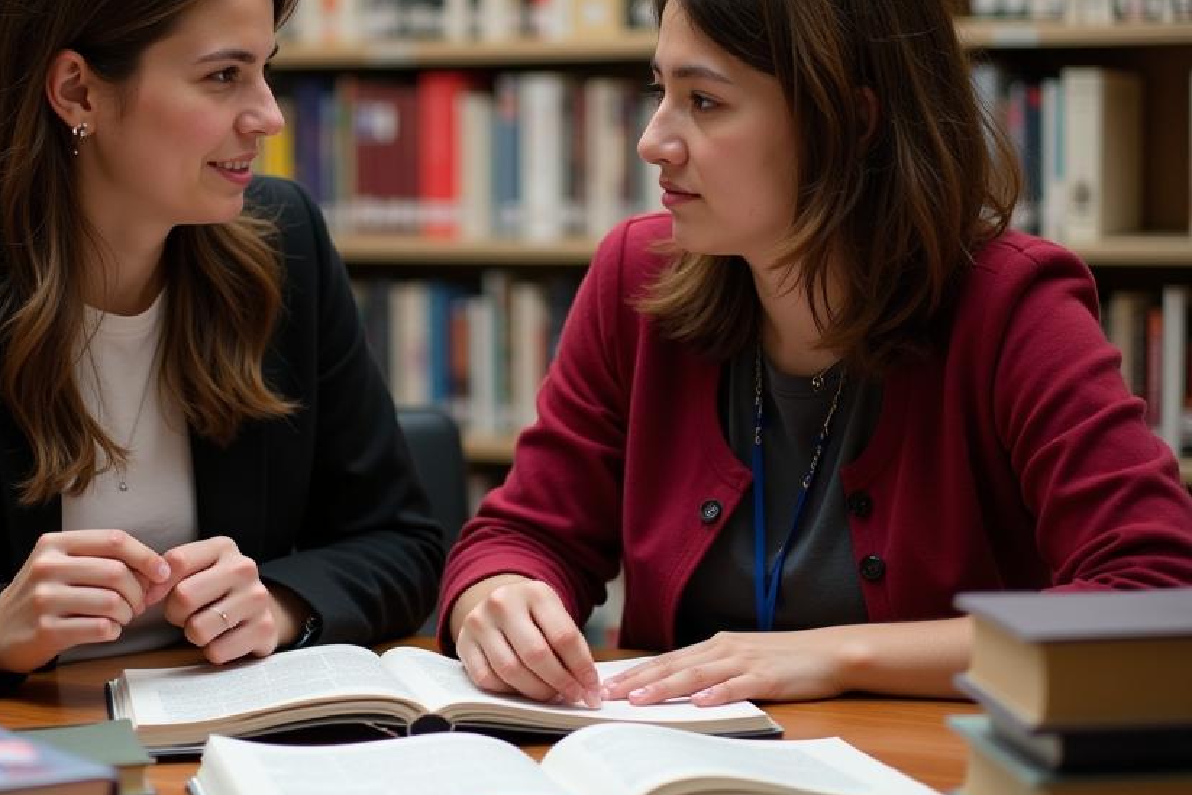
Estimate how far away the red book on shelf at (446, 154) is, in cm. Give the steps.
Opposite edges: (442, 71), (442, 237)
Real size ≈ 31.1 cm
Size in pixels = 237 - 71 = 166 px
Focal length ≈ 2110 px
Depth = focal length × real size / size in pixels = 2110 × 31.1 / 166 = 395.3 cm
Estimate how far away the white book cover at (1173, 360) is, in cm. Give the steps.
Opposite edges: (1176, 286), (1176, 452)
Real size ≈ 26.8 cm
Size in pixels = 452 - 286 = 166 px
Depth = focal length × real size / size in pixels = 2110 × 26.8 / 166 = 340.7 cm
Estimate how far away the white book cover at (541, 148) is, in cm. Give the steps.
Opposite edges: (541, 73), (544, 242)
Real size ≈ 31.0 cm
Size in pixels = √((544 - 541)² + (242 - 73)²) = 169 px
Depth = focal length × real size / size in pixels = 2110 × 31.0 / 169 = 387.0 cm
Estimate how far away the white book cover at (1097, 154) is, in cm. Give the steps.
Opposite edges: (1102, 68), (1105, 238)
Real size ≈ 27.6 cm
Size in pixels = √((1105 - 1102)² + (238 - 68)²) = 170 px
Depth = focal length × real size / size in pixels = 2110 × 27.6 / 170 = 342.6 cm
